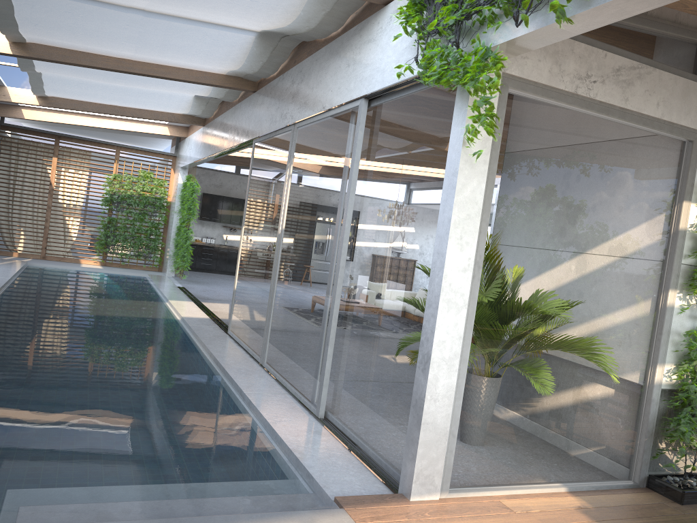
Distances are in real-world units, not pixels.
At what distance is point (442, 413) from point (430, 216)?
4.14ft

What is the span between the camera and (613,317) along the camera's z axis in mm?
4266

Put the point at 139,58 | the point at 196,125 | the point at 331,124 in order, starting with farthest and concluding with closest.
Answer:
the point at 196,125, the point at 139,58, the point at 331,124

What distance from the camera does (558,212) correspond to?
399cm

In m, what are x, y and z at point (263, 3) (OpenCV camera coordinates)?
(-0.75, -2.26, 5.30)

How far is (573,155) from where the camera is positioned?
13.1 ft

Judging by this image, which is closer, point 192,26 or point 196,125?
point 192,26

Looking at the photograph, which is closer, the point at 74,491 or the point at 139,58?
the point at 74,491

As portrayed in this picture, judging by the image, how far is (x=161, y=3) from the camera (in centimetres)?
537

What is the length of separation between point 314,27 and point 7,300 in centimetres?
636

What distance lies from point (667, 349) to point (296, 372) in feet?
10.4

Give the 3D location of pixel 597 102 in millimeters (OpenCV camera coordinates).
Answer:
(1640, -1048, 3980)

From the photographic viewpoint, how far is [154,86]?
9192 millimetres

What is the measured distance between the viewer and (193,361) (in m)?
6.83

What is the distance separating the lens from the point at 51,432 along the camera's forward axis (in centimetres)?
418

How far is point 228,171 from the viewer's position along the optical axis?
59.7ft

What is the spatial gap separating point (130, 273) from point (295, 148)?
31.5ft

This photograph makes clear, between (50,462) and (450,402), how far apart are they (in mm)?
2481

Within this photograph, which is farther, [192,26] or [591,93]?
[192,26]

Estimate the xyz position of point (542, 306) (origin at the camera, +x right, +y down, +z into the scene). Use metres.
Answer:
(1.28, 0.30, 4.00)

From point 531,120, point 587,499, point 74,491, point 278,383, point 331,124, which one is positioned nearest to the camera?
point 74,491

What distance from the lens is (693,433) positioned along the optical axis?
4.36m

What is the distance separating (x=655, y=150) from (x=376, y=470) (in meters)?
2.97
